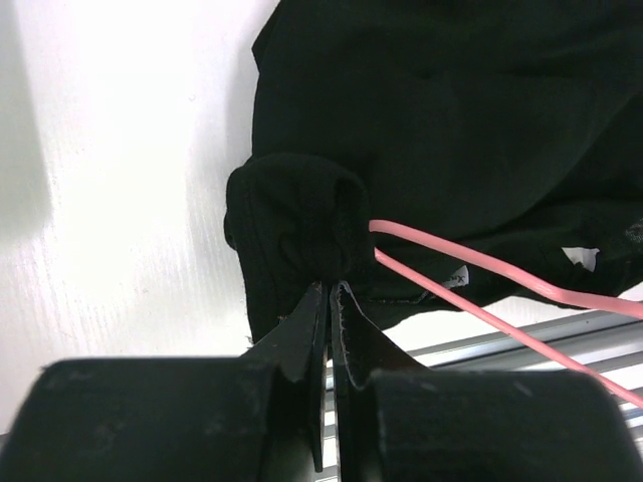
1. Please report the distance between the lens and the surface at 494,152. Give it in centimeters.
20.3
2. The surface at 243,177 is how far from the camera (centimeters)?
16.2
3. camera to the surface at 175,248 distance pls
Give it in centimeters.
21.6
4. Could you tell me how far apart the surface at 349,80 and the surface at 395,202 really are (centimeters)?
6.3
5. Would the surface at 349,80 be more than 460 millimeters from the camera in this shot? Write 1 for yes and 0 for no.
0
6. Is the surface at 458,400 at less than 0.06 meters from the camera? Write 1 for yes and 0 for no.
1
